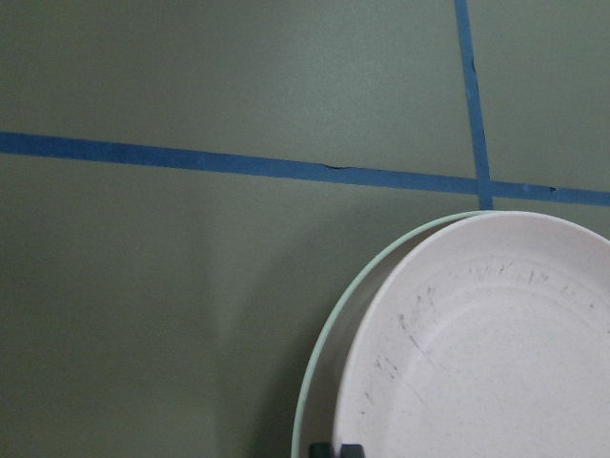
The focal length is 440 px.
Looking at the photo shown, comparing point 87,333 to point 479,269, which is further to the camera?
point 479,269

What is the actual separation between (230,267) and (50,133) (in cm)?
10.2

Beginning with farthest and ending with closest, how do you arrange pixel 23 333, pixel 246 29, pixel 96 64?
pixel 246 29, pixel 96 64, pixel 23 333

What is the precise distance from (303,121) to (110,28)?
0.349 ft

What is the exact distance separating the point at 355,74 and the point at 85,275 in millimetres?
176

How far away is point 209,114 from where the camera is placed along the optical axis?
22.4cm

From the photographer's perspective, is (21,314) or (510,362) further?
(510,362)

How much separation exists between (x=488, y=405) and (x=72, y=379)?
0.186m

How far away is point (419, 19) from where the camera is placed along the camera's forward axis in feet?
0.912

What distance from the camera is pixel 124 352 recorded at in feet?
0.617

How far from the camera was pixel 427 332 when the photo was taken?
20.5 centimetres

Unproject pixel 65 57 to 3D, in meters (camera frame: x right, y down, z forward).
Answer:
(-0.114, -0.083, 0.210)

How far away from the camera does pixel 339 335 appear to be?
18.4cm

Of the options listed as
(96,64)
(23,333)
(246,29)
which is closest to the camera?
(23,333)

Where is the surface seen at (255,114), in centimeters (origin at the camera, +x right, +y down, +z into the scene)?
(-2.6, -6.1, 23.2)

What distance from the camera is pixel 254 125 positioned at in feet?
0.754

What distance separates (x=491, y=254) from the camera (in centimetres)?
21.5

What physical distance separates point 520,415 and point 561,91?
0.215 m

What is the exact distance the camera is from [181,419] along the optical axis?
0.188 metres

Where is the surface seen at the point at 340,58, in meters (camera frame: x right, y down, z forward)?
(0.020, -0.099, 0.255)

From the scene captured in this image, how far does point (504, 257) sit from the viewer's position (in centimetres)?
21.9

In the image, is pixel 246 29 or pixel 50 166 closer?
pixel 50 166

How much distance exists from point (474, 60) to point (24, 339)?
0.289 m
